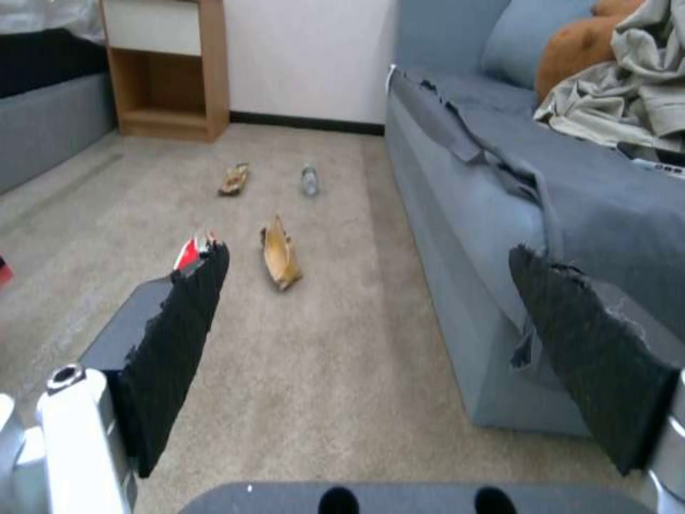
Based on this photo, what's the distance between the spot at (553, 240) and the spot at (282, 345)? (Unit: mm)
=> 480mm
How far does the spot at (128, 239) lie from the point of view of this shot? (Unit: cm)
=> 91.7cm
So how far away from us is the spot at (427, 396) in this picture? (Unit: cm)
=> 62.1cm
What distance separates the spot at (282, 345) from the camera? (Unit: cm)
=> 68.3cm
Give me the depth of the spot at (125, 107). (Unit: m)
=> 1.543m
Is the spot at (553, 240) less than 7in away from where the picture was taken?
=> Nope
